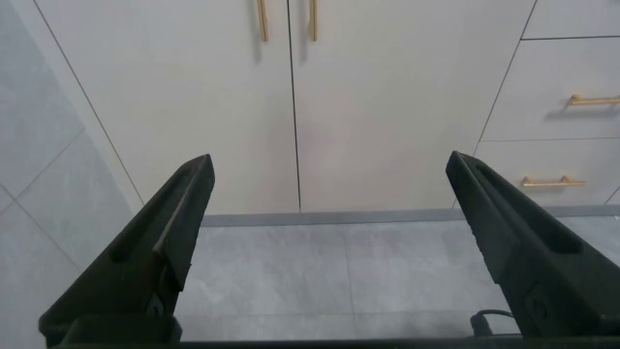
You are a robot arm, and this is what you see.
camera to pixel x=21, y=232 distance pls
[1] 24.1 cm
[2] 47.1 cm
2
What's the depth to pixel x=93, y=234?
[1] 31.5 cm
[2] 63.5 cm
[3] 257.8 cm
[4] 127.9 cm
2
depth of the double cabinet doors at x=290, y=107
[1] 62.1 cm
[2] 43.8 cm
1
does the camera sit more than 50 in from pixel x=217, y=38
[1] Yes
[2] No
2
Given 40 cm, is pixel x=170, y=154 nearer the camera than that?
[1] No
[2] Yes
1
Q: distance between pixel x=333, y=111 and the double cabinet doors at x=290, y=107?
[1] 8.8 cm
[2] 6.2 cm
1
